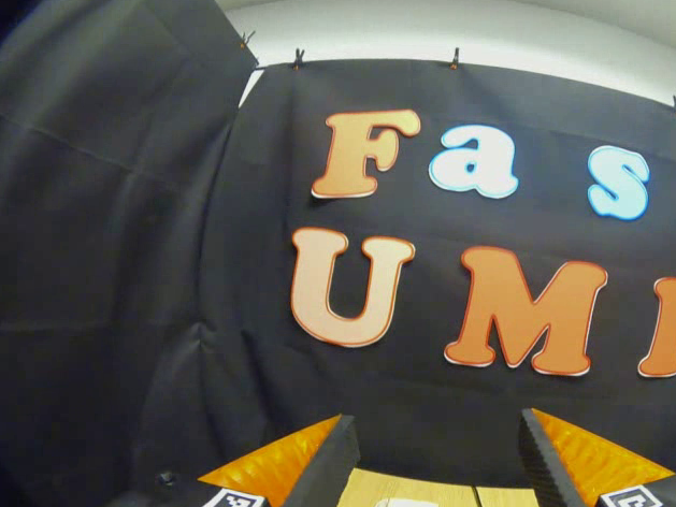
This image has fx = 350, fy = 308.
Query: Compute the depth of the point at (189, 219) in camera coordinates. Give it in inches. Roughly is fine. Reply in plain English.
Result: About 36 inches.
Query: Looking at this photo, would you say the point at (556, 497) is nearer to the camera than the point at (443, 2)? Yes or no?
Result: Yes.
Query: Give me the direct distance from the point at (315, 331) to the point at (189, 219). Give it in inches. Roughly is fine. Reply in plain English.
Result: Somewhere around 20 inches.
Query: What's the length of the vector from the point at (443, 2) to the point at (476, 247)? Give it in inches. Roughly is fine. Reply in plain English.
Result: Around 59 inches, point to point.
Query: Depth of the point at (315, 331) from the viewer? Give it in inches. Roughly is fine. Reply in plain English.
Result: Depth: 34 inches.
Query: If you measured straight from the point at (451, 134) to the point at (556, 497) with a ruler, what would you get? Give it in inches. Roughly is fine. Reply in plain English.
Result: Roughly 38 inches.
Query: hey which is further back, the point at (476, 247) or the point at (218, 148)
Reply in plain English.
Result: That's the point at (218, 148).
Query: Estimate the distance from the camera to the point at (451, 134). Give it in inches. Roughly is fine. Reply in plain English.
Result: Roughly 34 inches.
